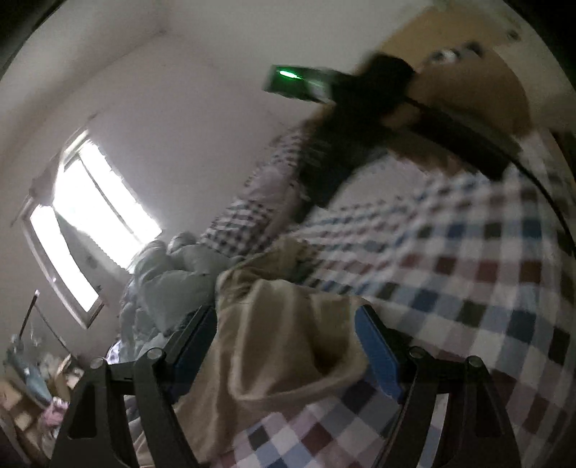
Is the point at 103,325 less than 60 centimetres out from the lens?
no

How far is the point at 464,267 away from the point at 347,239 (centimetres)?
I get 27.4 centimetres.

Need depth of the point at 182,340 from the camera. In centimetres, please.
Around 7.7 centimetres.

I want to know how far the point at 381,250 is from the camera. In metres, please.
0.299 metres, roughly.

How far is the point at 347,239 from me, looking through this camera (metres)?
0.420 metres, roughly.

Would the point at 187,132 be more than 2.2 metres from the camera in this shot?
no

